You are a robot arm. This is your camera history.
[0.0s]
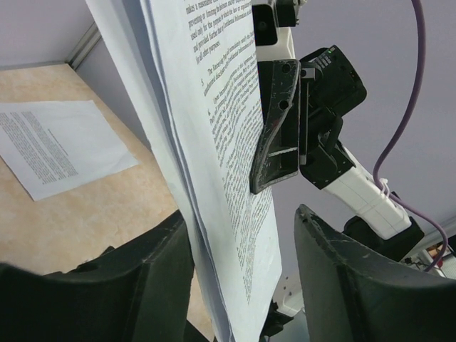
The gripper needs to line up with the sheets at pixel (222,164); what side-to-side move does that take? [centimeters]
left: 1.2
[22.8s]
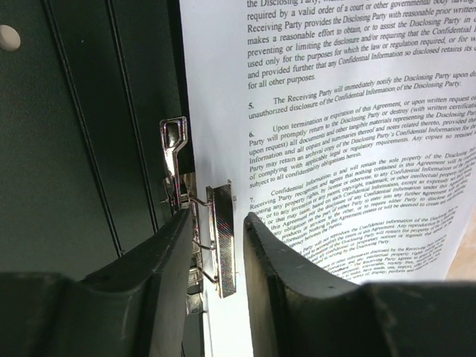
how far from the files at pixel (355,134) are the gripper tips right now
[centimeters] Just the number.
8.8
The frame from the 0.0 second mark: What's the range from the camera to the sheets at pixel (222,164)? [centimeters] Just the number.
16.3
